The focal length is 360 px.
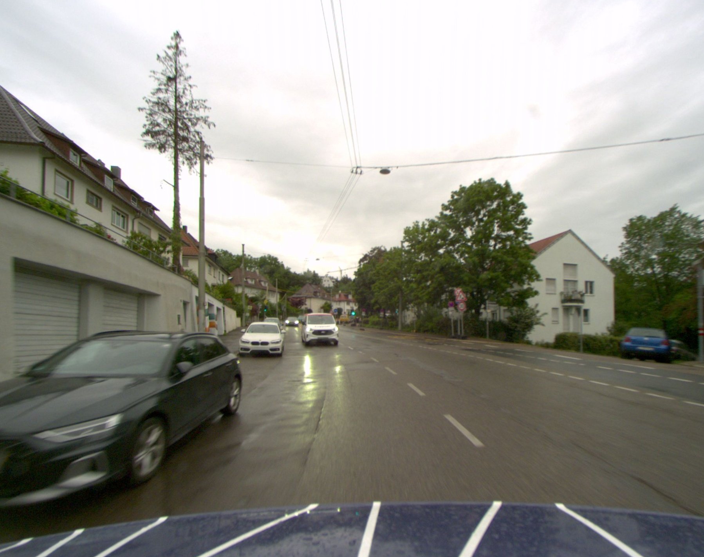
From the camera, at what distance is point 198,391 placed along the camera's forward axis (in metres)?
4.74

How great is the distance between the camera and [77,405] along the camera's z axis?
353 centimetres

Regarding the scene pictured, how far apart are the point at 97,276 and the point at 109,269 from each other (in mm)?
632

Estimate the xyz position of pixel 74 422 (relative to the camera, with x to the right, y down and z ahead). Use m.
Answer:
(-2.39, 1.26, 3.14)

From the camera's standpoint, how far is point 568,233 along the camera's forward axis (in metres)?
32.4

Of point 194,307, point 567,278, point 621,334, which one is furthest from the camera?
point 567,278

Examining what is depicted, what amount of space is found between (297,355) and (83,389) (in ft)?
40.5

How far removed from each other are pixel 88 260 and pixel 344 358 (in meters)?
9.01

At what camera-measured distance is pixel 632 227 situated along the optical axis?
37614 millimetres

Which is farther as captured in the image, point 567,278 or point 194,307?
point 567,278

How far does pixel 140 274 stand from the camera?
12710mm

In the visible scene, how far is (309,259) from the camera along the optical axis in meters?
43.2

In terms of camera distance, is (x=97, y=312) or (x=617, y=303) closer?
(x=97, y=312)

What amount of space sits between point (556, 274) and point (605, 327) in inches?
294

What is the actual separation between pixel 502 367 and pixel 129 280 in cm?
1224

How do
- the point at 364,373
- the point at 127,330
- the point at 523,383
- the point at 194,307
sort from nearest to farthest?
the point at 523,383 < the point at 364,373 < the point at 127,330 < the point at 194,307

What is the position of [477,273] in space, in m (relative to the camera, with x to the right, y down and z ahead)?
(9.72, -0.36, 27.07)

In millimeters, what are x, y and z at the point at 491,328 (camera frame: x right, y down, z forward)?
(10844, 3896, 26562)

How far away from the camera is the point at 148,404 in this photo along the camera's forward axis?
12.6ft

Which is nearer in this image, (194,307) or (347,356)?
(347,356)

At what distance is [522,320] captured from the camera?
25.0 m

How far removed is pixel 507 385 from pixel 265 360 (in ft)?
31.5

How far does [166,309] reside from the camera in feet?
47.8
